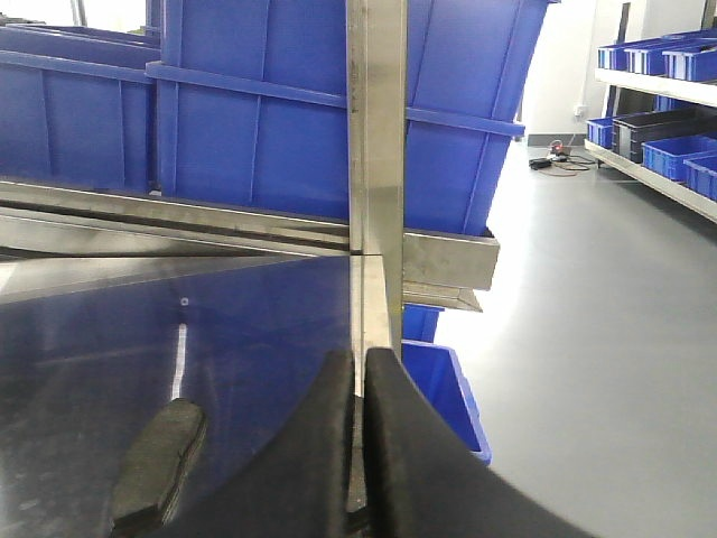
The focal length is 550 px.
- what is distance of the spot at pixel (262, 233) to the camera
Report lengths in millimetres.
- Somewhere near 697 mm.
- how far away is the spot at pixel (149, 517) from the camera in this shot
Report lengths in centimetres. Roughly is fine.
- About 30 cm from the camera.
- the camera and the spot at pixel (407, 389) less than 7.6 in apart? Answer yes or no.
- yes
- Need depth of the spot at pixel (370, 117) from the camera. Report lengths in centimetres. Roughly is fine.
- 60 cm.
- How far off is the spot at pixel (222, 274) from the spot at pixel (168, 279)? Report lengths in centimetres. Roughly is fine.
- Just about 6 cm.
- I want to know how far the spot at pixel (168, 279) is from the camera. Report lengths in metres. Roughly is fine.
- Its depth is about 0.60 m.
